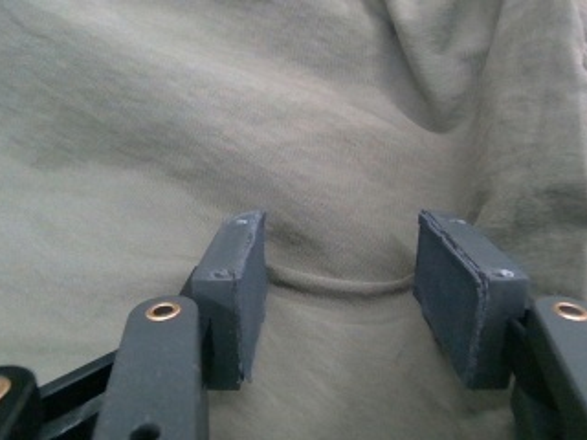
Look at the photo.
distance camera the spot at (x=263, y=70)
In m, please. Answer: 0.177 m
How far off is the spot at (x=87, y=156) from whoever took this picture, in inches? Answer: 6.3 in
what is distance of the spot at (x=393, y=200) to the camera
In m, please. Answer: 0.147 m
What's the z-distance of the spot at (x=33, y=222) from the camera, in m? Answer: 0.140 m
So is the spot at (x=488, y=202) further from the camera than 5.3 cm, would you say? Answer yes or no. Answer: yes
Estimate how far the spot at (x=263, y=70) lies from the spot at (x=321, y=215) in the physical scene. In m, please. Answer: 0.077 m
